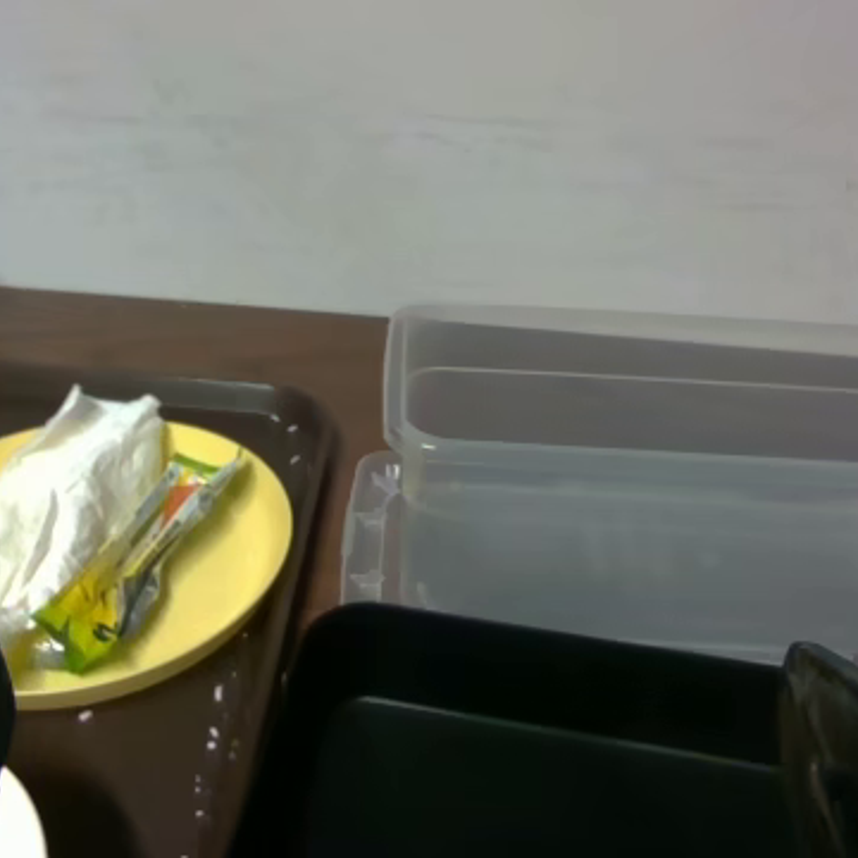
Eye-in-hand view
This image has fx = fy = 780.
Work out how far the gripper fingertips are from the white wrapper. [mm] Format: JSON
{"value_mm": 289}

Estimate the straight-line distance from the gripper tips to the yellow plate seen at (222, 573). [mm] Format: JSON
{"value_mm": 261}

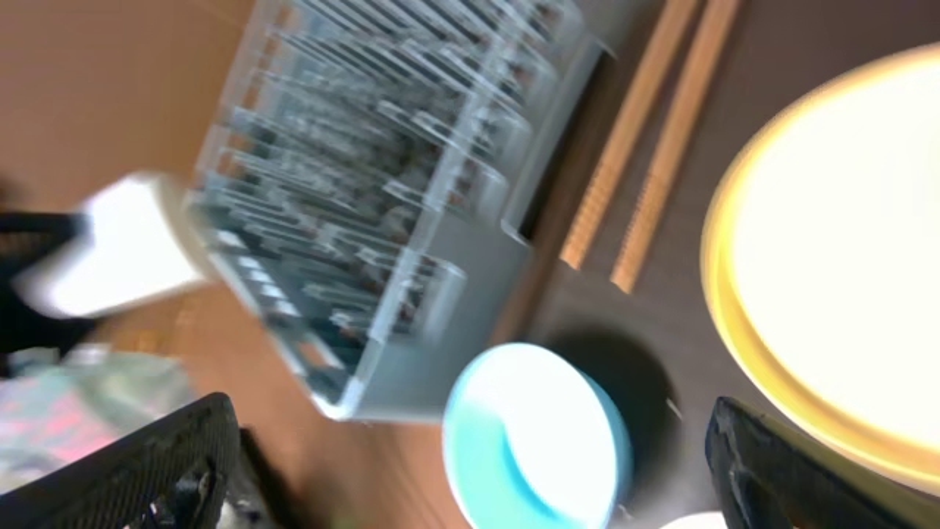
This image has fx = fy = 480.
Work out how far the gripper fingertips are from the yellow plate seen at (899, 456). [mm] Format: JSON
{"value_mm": 214}

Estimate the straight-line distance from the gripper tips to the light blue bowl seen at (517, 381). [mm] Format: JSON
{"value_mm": 225}

